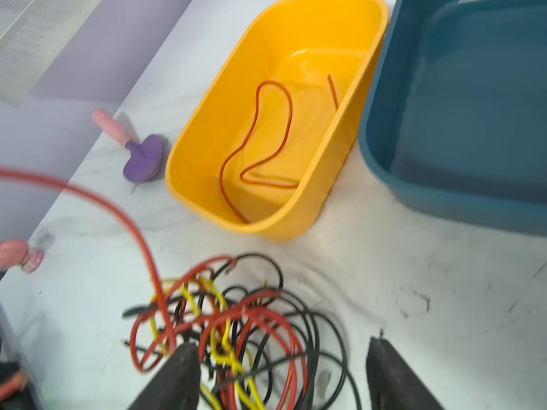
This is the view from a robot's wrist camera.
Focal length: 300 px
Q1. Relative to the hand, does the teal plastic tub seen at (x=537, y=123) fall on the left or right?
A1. Right, that's it.

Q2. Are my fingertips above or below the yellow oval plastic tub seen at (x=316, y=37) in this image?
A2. The fingertips appear below the yellow oval plastic tub seen at (x=316, y=37) in the image.

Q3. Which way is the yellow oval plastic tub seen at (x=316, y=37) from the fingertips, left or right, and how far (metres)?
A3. From here, 0.047 metres right.

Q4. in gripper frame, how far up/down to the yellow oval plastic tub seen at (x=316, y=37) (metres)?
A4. You'd move 0.070 metres up.

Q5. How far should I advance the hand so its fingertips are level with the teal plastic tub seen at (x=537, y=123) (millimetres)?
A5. 160 millimetres forward.

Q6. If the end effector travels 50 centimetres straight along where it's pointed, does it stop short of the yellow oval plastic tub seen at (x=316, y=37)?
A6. no

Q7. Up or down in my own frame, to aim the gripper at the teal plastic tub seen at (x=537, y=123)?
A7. The gripper should go up.

